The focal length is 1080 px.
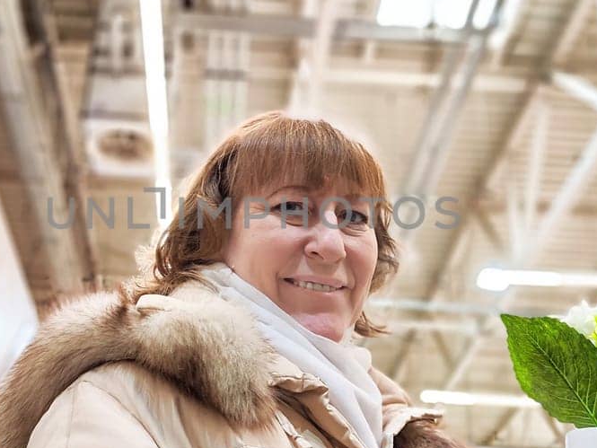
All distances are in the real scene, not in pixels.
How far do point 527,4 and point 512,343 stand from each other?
833 centimetres

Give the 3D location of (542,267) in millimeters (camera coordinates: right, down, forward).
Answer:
(3003, 529, 13454)

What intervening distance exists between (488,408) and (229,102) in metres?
6.07

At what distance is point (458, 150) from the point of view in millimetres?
11239

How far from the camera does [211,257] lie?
5.33 feet

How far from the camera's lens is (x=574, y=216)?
12.3m

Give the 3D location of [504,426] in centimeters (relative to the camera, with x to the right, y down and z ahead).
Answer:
(220, 217, 1174)

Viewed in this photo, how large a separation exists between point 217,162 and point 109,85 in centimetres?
710

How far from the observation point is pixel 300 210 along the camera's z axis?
1563mm

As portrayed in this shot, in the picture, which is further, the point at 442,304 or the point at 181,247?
the point at 442,304

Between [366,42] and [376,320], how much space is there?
7.87m

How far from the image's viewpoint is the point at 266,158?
62.4 inches

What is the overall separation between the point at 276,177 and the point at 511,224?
918 centimetres

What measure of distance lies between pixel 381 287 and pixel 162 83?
5.31m

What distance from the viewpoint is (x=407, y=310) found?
12876mm

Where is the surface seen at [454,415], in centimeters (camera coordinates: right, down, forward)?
(181, 222, 1267)

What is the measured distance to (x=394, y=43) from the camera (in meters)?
9.63

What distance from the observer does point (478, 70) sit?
9105 millimetres

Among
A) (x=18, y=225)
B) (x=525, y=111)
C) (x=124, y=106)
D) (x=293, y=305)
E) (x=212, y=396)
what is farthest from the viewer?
(x=18, y=225)

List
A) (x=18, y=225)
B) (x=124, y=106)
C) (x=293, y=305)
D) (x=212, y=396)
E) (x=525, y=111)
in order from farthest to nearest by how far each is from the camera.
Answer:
(x=18, y=225), (x=525, y=111), (x=124, y=106), (x=293, y=305), (x=212, y=396)

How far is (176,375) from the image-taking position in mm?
1265

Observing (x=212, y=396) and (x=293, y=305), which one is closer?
(x=212, y=396)

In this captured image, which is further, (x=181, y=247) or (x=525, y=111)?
(x=525, y=111)
